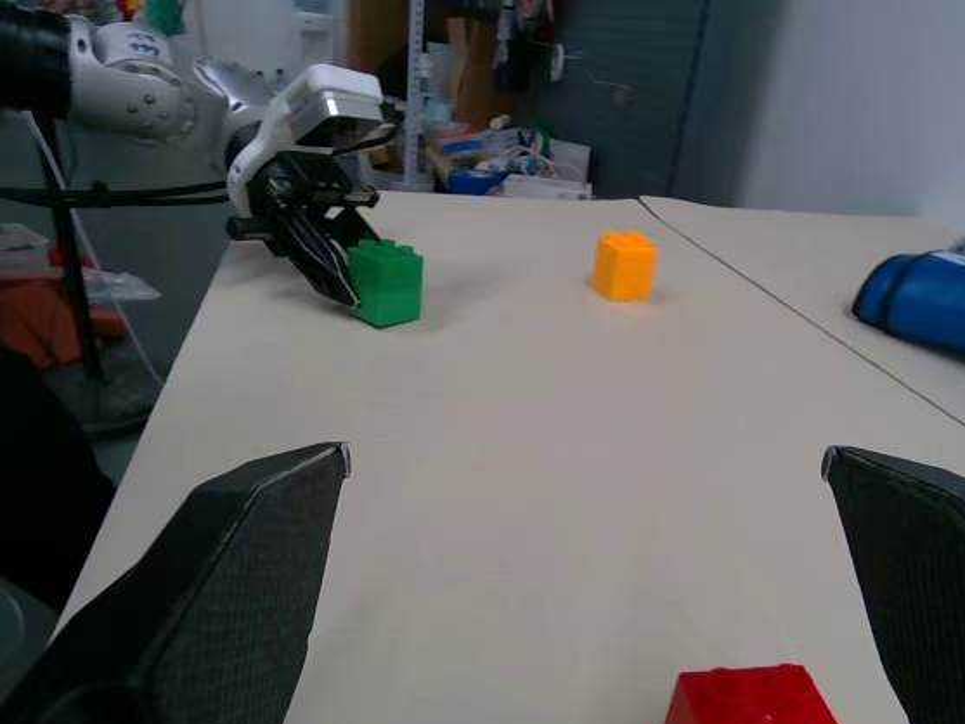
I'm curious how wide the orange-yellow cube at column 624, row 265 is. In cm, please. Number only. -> 4.0
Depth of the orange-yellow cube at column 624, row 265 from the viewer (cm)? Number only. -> 46.0
